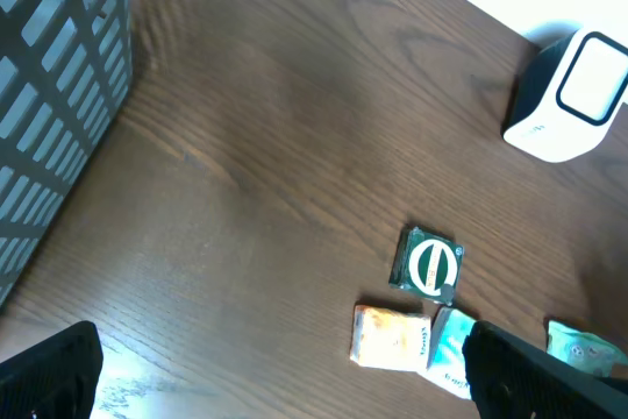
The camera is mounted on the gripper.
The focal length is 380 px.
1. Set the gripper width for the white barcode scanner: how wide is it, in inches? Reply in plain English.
Maybe 4.2 inches.
